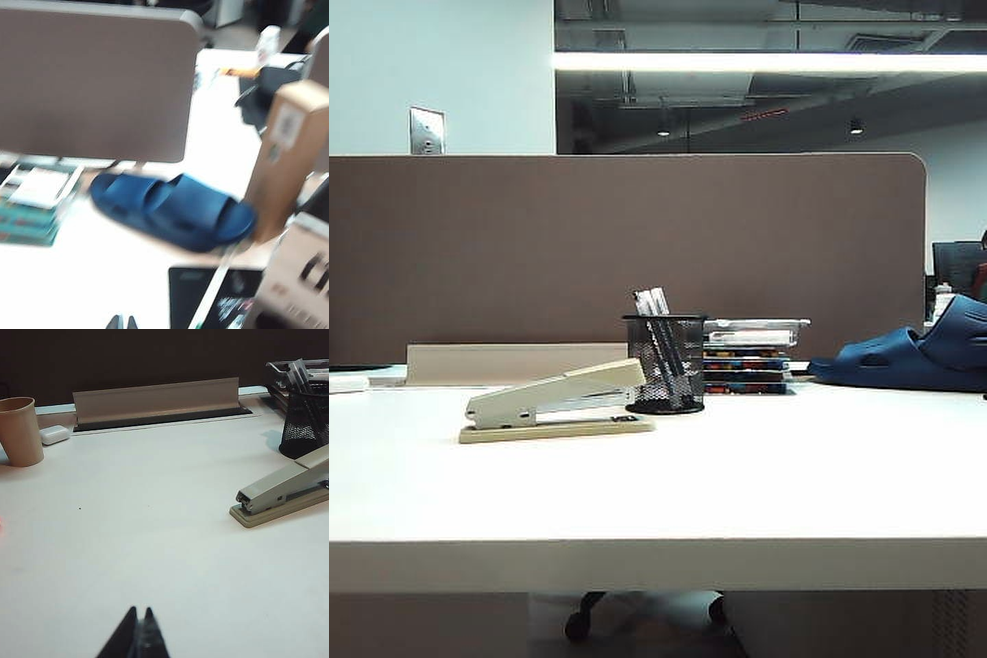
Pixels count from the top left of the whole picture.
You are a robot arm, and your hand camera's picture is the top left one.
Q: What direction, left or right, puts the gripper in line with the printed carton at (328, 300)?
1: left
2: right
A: 2
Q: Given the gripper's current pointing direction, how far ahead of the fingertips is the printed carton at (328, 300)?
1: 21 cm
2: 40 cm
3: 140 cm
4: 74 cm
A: 1
